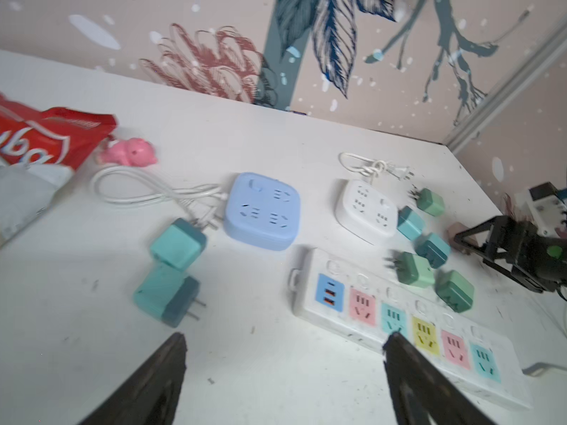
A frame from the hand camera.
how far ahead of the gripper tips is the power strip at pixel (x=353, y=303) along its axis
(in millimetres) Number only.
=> 140
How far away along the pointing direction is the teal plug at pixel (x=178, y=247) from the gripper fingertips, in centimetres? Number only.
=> 14.7
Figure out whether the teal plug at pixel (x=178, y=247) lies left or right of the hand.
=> left
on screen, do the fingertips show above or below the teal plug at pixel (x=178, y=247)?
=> below
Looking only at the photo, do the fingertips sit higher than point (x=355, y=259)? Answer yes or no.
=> no
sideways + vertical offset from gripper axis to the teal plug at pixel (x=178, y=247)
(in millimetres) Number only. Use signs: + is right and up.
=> [-109, -60]
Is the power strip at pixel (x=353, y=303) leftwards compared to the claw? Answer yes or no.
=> no
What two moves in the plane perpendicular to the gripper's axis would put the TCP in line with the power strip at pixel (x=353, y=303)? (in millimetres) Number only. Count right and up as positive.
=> [83, -131]
